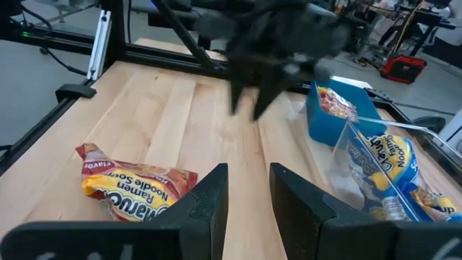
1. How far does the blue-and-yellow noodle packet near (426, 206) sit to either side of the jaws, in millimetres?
right: 191
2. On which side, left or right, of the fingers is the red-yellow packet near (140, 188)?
left
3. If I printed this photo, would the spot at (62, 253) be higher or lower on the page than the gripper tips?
lower
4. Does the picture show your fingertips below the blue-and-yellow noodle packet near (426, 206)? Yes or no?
no
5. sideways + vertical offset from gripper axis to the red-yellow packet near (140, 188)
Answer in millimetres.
left: 98 / down: 77
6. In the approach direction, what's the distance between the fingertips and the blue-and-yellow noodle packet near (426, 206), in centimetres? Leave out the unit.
10.0
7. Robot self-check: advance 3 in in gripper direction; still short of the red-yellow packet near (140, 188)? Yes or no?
yes
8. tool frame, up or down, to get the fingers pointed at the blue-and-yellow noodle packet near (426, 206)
down
